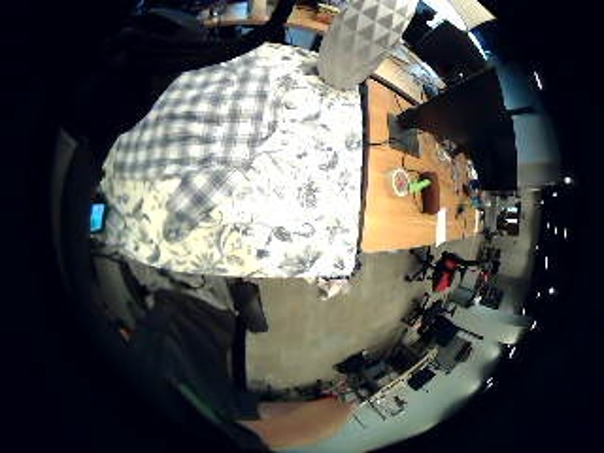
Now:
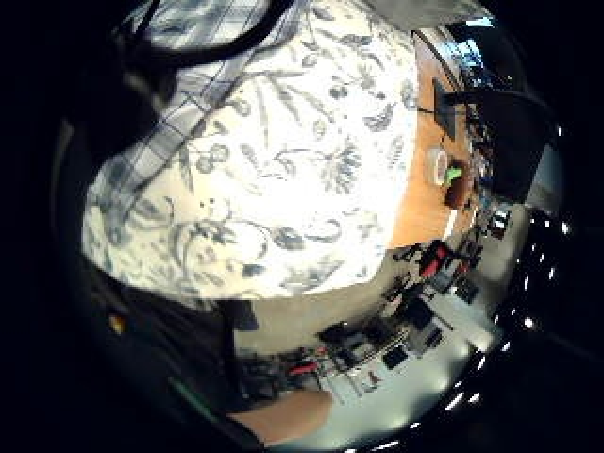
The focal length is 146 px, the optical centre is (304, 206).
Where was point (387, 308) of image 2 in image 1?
[410, 334]
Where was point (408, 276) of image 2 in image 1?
[426, 297]
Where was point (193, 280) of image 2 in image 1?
[225, 261]
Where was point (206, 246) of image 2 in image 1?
[237, 237]
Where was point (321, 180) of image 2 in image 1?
[297, 201]
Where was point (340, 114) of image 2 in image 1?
[303, 166]
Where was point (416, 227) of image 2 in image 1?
[391, 232]
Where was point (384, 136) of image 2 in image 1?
[333, 172]
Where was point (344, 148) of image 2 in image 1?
[308, 183]
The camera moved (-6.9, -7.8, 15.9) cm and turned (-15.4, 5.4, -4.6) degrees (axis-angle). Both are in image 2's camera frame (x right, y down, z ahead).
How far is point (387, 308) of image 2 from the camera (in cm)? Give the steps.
Same point in image 1: (410, 334)
Lens distortion: too large to triangulate
Depth by eye ≈ 187.0 cm
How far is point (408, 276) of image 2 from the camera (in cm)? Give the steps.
Same point in image 1: (426, 297)
Lens distortion: too large to triangulate
Depth by eye ≈ 188.8 cm
